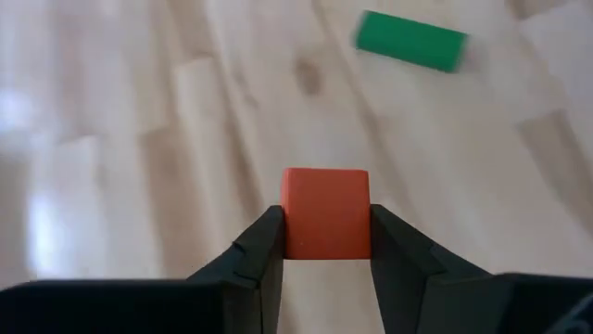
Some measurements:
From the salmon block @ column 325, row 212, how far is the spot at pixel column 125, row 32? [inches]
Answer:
about 11.4in
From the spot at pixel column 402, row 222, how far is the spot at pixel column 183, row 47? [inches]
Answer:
about 9.9in
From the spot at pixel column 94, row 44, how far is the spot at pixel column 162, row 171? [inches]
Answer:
about 6.2in
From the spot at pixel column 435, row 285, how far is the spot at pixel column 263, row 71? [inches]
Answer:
about 8.5in
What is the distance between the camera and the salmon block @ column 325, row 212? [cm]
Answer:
about 9.9cm
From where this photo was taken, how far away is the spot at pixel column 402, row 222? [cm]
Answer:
about 9.2cm
